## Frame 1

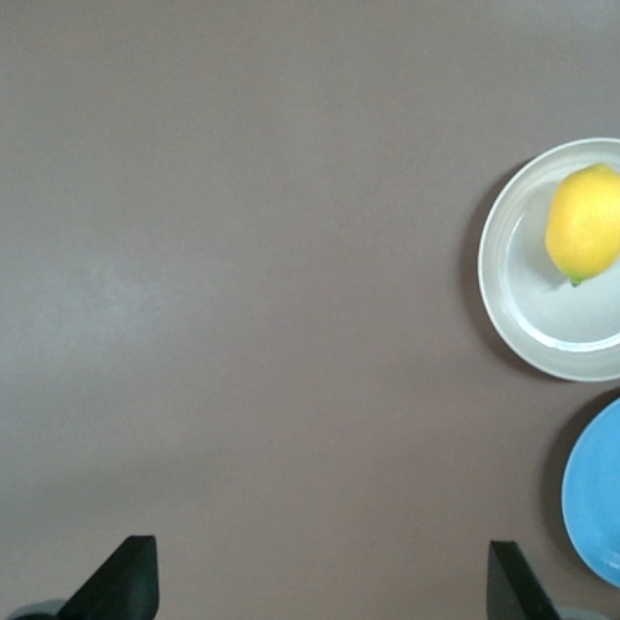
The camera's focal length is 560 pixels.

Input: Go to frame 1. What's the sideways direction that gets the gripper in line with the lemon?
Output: right
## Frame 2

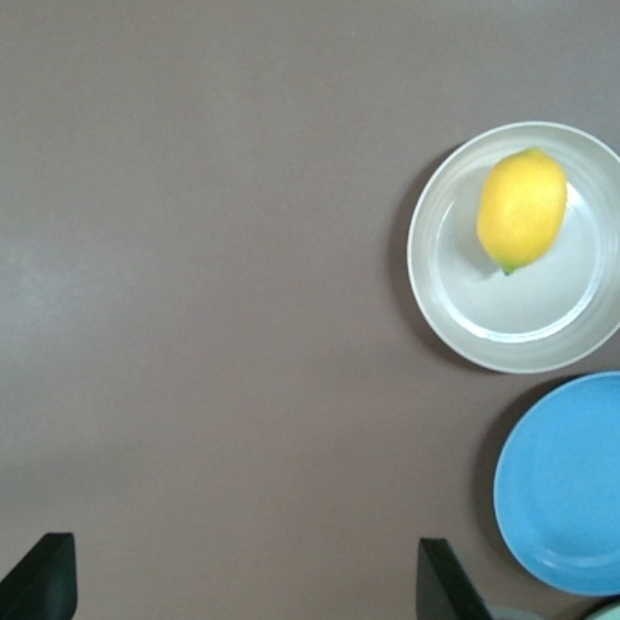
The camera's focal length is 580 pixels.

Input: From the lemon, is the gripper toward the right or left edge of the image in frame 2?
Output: left
